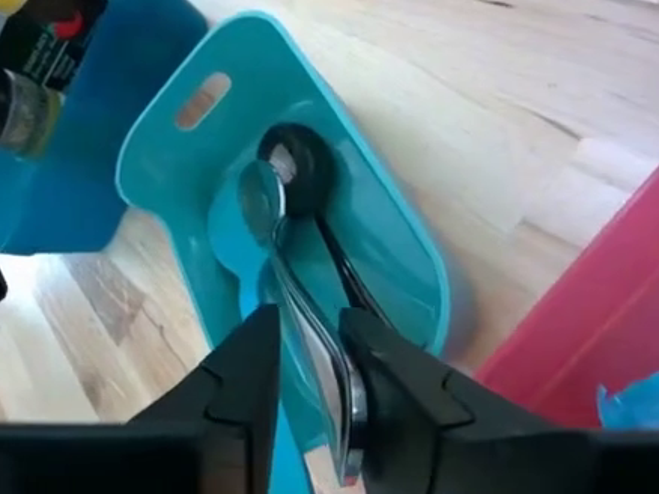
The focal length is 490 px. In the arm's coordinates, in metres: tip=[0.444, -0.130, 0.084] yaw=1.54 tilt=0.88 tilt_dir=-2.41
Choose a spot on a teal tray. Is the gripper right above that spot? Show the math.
Teal tray: at (387, 228)
Where the gripper would land: (456, 340)
Offset right in the image ≈ -0.021 m
Offset up in the image ≈ 0.044 m
Image right, in the arm's axes = (cos(yaw), sin(yaw)) = (cos(1.54), sin(1.54)) = (0.031, 1.000)
Image up, in the arm's axes = (-sin(yaw), cos(yaw)) = (-1.000, 0.031)
Move = offset right × image right + offset up × image up = -0.021 × (0.031, 1.000) + 0.044 × (-1.000, 0.031) = (-0.045, -0.020) m
New position = tip + move = (0.444, -0.130) + (-0.045, -0.020) = (0.399, -0.150) m
Distance to move = √((-0.045)² + (-0.020)²) = 0.049 m
Lined up (within 0.02 m)? 0.049 ≥ 0.02, so no
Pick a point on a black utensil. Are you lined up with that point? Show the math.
Black utensil: at (301, 166)
Where the gripper would land: (456, 340)
Offset right in the image ≈ -0.051 m
Offset up in the image ≈ 0.072 m
Image right, in the arm's axes = (cos(yaw), sin(yaw)) = (cos(1.54), sin(1.54)) = (0.031, 1.000)
Image up, in the arm's axes = (-sin(yaw), cos(yaw)) = (-1.000, 0.031)
Move = offset right × image right + offset up × image up = -0.051 × (0.031, 1.000) + 0.072 × (-1.000, 0.031) = (-0.074, -0.049) m
New position = tip + move = (0.444, -0.130) + (-0.074, -0.049) = (0.370, -0.179) m
Distance to move = √((-0.074)² + (-0.049)²) = 0.089 m
Lined up (within 0.02 m)? 0.089 ≥ 0.02, so no
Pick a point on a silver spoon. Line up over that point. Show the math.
Silver spoon: at (262, 202)
Where the gripper would land: (456, 340)
Offset right in the image ≈ -0.067 m
Offset up in the image ≈ 0.058 m
Image right, in the arm's axes = (cos(yaw), sin(yaw)) = (cos(1.54), sin(1.54)) = (0.031, 1.000)
Image up, in the arm's axes = (-sin(yaw), cos(yaw)) = (-1.000, 0.031)
Move = offset right × image right + offset up × image up = -0.067 × (0.031, 1.000) + 0.058 × (-1.000, 0.031) = (-0.060, -0.065) m
New position = tip + move = (0.444, -0.130) + (-0.060, -0.065) = (0.384, -0.195) m
Distance to move = √((-0.060)² + (-0.065)²) = 0.088 m
Lined up to begin with (within 0.02 m)? 0.088 ≥ 0.02, so no
